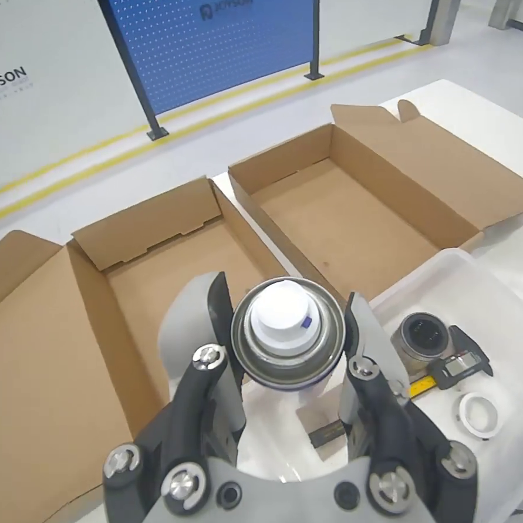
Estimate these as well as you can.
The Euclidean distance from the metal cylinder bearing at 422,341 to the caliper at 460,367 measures 7.2 centimeters.
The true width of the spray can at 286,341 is 4.6 centimeters.
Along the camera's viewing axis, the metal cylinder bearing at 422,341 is 29.8 centimeters out.
